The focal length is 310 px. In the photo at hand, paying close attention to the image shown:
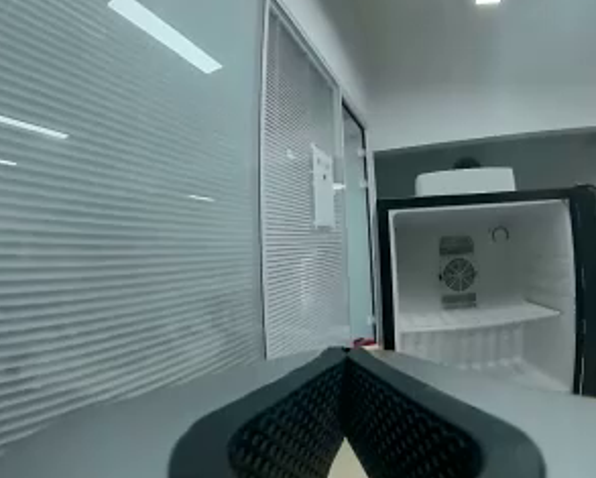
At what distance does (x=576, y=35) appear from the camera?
2.017m

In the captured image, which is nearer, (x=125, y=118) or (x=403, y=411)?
(x=403, y=411)

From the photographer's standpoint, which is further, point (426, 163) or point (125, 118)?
point (426, 163)

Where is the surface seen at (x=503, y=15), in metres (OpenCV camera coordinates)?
(2.025, -2.237, 2.176)

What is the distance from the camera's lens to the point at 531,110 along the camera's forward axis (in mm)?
2312

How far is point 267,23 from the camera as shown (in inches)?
48.19

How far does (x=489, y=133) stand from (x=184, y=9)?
2829 millimetres

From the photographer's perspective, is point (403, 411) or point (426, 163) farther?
point (426, 163)

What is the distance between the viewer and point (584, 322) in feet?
1.479

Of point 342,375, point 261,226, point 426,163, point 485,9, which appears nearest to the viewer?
point 342,375

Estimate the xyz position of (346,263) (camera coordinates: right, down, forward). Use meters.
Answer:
(0.336, 0.174, 2.121)

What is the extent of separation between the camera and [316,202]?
1693 mm

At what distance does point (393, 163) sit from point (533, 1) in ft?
8.088

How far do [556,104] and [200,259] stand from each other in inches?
131.99

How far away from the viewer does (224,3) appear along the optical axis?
98.4cm

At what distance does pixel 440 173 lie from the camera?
586mm

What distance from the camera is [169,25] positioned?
0.774 m

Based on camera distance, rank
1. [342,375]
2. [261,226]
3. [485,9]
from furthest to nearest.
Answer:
[485,9] > [261,226] > [342,375]

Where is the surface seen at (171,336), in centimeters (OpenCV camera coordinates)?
(-34.3, 26.7, 81.6)

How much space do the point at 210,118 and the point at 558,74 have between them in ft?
11.046

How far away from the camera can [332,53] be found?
201.6cm

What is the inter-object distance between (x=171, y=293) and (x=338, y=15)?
2568 millimetres

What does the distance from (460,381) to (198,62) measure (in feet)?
3.588
